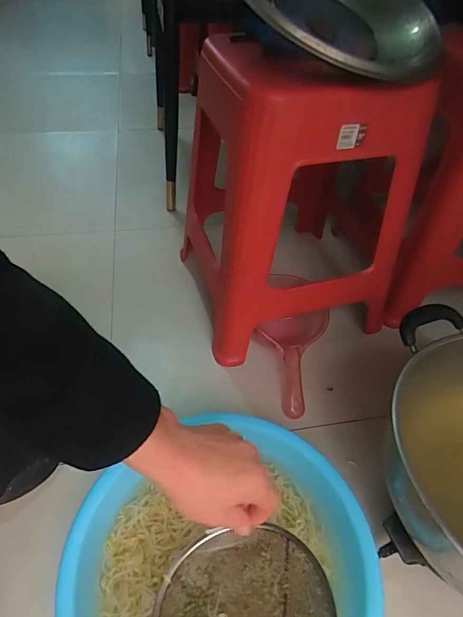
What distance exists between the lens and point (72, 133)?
135.6 centimetres

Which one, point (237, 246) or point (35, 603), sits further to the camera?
point (237, 246)

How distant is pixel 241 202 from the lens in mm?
607

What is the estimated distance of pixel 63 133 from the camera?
4.485 ft

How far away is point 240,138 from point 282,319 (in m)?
0.410

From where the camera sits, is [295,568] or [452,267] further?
[452,267]

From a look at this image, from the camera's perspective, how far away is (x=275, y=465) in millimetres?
562

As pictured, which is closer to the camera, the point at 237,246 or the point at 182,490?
the point at 182,490

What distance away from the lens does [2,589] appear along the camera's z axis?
50.6cm

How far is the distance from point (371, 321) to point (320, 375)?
0.184 m

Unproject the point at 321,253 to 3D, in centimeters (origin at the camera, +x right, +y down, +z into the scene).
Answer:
(24.7, -15.0, 109.6)

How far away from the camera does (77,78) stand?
5.954ft

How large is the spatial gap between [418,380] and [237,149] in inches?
16.39

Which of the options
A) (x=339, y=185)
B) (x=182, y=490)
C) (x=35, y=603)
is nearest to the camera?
(x=182, y=490)

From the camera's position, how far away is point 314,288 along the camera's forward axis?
0.684 meters

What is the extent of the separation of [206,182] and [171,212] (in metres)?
0.261

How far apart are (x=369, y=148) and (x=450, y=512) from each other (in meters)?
0.482

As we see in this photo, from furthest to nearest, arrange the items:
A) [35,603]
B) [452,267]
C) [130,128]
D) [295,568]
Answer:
[130,128] > [452,267] > [35,603] > [295,568]

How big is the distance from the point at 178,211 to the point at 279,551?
85.8 centimetres

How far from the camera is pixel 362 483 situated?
61.8 cm

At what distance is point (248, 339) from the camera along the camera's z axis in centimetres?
72.3

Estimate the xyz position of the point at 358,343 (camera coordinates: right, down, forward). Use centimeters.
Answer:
(26.1, 7.2, 81.7)

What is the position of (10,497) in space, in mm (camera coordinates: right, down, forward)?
(-309, 264, 558)
